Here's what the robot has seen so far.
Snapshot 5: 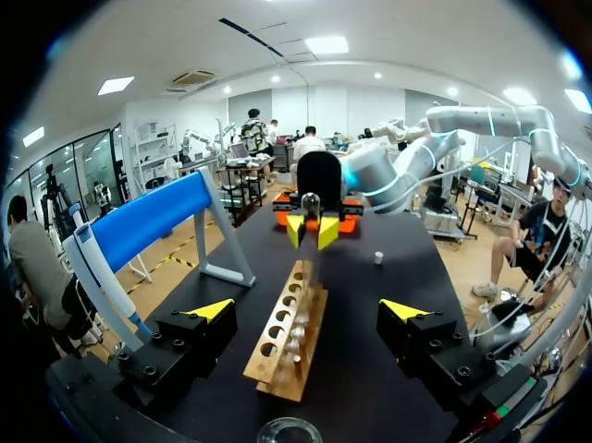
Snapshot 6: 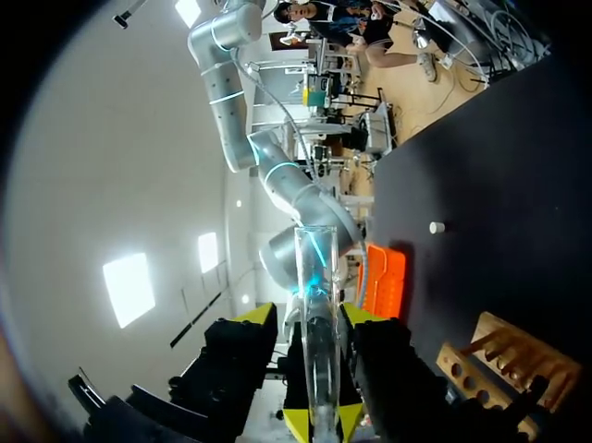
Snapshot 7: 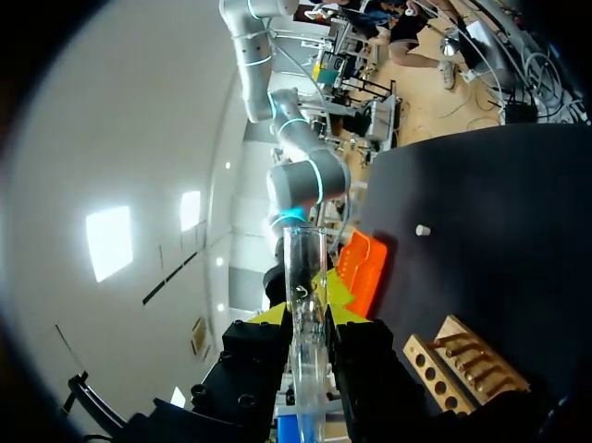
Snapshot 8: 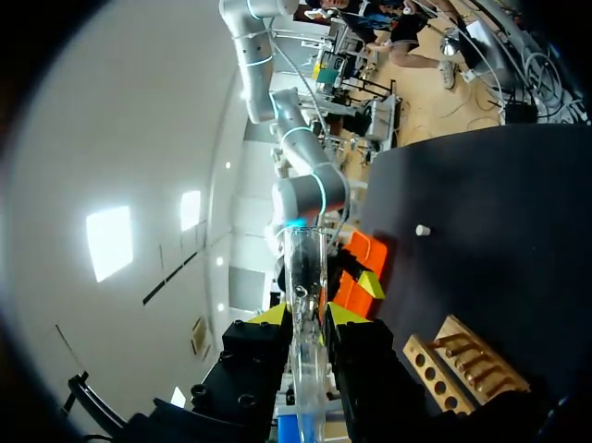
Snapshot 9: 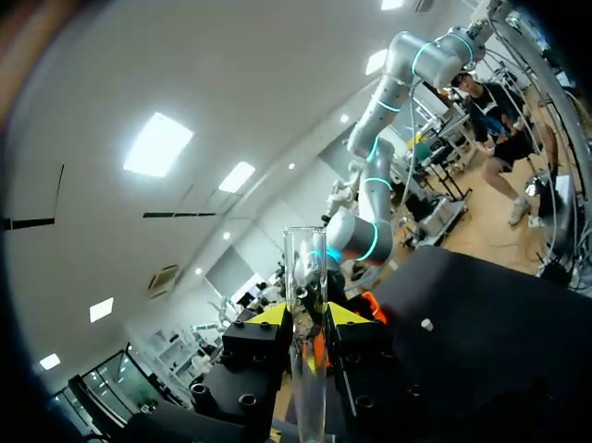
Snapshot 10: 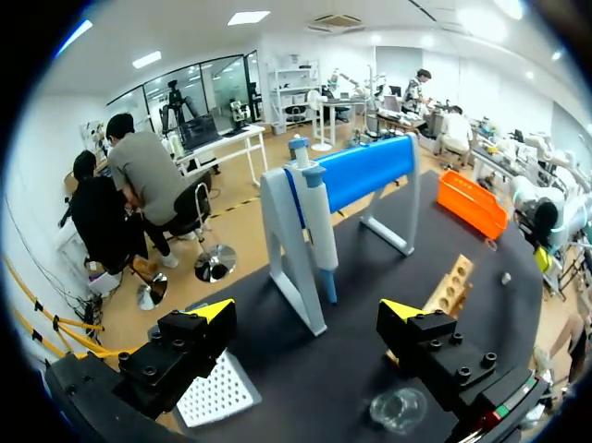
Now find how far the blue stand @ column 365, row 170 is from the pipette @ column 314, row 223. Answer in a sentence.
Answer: They're about 11.7 cm apart.
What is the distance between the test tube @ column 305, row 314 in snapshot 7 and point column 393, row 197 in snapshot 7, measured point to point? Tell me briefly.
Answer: Best guess: 51.8 cm.
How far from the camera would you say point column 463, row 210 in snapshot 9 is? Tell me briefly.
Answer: Close to 177.9 cm.
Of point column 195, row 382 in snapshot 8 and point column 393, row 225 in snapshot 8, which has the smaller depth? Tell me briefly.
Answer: Should be point column 393, row 225 in snapshot 8.
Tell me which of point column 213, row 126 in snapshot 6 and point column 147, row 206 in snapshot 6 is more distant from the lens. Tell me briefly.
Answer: Probably point column 213, row 126 in snapshot 6.
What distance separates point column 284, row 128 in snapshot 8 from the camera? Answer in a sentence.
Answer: Point column 284, row 128 in snapshot 8 sits about 50.8 cm away.
